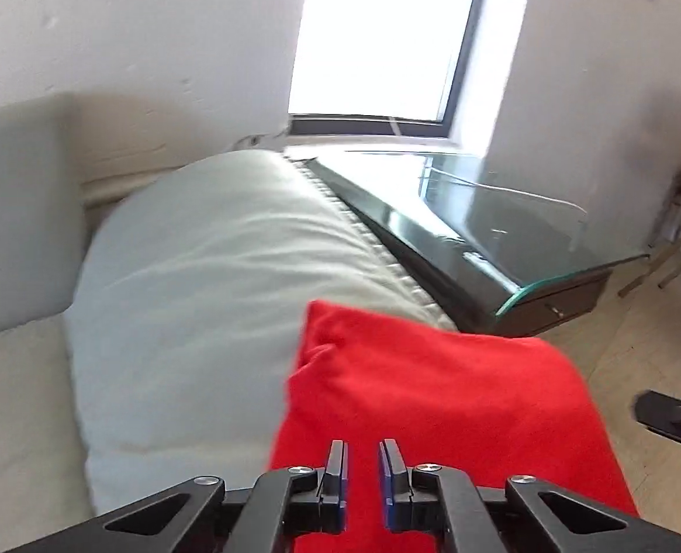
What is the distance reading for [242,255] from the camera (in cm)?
34.1

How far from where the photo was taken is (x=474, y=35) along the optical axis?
2.773 ft

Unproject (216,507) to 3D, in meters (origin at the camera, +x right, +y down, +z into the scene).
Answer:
(-0.028, 0.049, 0.082)

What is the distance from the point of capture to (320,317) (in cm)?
26.1

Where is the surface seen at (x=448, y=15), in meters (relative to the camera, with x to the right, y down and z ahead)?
(0.218, -0.577, 0.797)

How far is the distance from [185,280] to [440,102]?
0.764 m

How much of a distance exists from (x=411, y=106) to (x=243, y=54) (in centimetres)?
42.7

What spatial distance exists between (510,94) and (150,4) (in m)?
0.743

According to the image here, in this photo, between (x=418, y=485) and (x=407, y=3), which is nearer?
(x=418, y=485)

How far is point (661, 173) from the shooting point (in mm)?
1275

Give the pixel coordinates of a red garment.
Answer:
[445,397]

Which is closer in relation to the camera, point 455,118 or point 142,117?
point 142,117

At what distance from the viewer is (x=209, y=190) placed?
45.1 centimetres

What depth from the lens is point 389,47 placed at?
789mm

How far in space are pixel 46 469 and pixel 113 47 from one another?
0.524m

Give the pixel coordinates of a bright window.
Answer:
[387, 29]

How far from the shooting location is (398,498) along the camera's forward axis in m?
0.095

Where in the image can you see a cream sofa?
(200, 286)

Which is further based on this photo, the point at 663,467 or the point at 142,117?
the point at 663,467

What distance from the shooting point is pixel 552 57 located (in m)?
0.835
